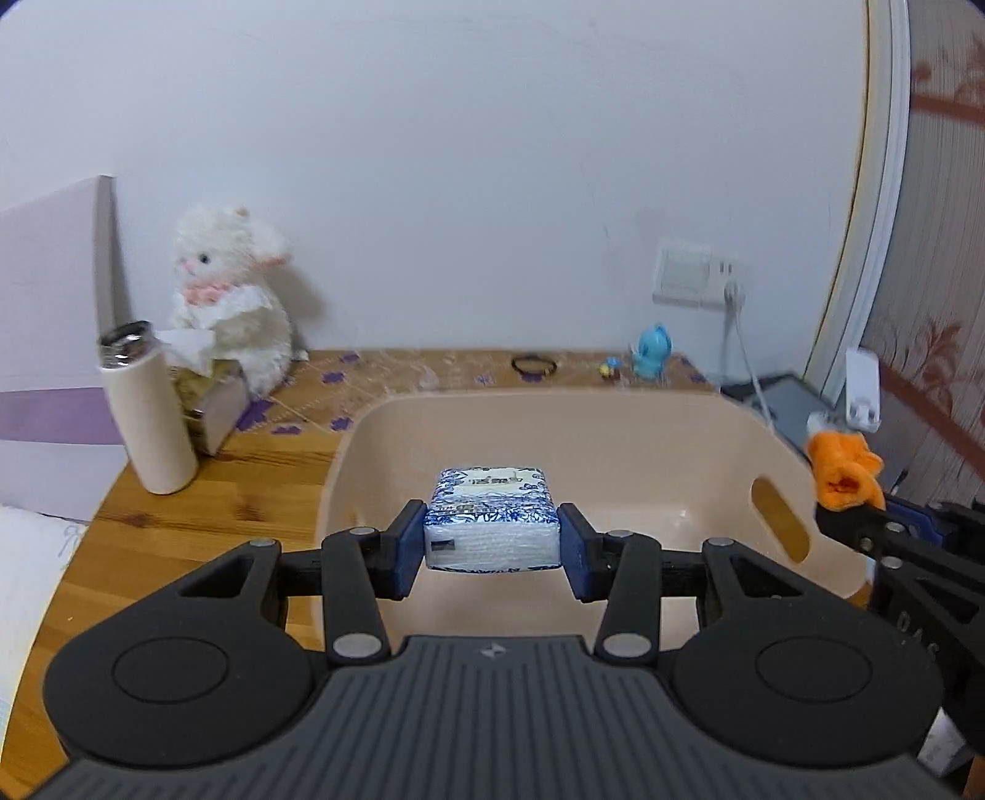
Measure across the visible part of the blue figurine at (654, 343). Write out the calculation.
Physical size ≈ 8.1 cm
Opposite edges: (640, 378), (662, 325)
Size in pixels = √((662 − 640)² + (378 − 325)²) = 57 px
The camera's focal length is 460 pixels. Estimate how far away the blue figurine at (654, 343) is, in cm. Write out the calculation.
Distance = focal length × physical size ÷ size in pixels = 460 × 8.1 ÷ 57 = 65.4 cm
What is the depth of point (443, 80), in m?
0.458
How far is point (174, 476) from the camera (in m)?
0.353
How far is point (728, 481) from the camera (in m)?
0.349
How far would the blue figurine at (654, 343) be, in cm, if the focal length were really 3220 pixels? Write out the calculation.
Distance = focal length × physical size ÷ size in pixels = 3220 × 8.1 ÷ 57 = 457.6 cm
